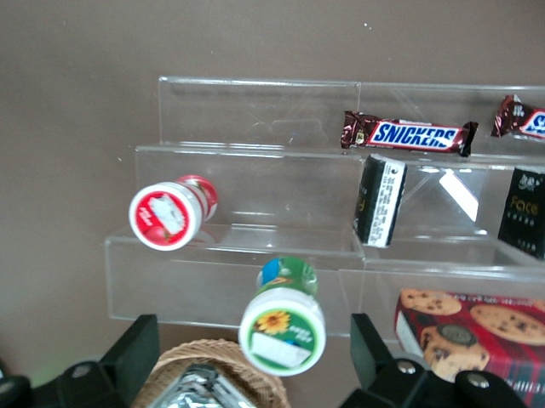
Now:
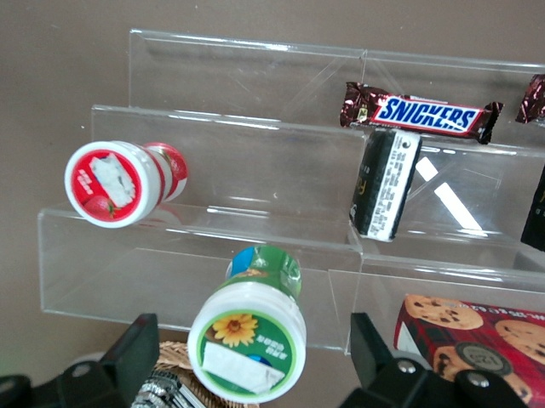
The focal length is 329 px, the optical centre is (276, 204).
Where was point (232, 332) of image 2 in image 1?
[272, 325]
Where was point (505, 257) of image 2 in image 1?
[484, 254]
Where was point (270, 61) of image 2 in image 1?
[278, 94]
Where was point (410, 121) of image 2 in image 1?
[400, 142]
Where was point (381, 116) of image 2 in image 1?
[376, 138]
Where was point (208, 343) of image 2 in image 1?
[254, 334]
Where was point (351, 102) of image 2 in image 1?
[349, 127]
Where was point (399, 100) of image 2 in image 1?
[390, 125]
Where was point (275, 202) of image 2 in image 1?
[291, 218]
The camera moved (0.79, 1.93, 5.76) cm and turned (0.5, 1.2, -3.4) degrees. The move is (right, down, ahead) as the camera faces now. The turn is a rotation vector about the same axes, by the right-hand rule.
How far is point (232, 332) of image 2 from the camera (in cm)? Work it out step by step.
Match in image 1: (272, 325)
Lens distortion: small
Without the rotation = (272, 325) rotated by (-0.5, -1.2, 3.4) degrees = (258, 328)
Parallax in x = 258 - 232 = 26 px
Pixels from centre = 258 - 276 = -18 px
Depth = (focal length × move right - pixels from centre × move ahead) / parallax = (329 × 0.79 - (-18) × 5.76) / 26 = (259.91 - (-103.68)) / 26 = 363.59 / 26 = 14.0 cm
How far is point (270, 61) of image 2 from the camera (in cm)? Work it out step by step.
Match in image 1: (278, 94)
Lens distortion: small
Without the rotation = (278, 94) rotated by (-0.5, -1.2, 3.4) degrees = (278, 97)
Parallax in y = 97 - 61 = 36 px
Pixels from centre = 97 - 204 = -107 px
Depth = (focal length × move down - pixels from centre × move ahead) / parallax = (329 × 1.93 - (-107) × 5.76) / 36 = (634.97 - (-616.32)) / 36 = 1251.29 / 36 = 34.8 cm
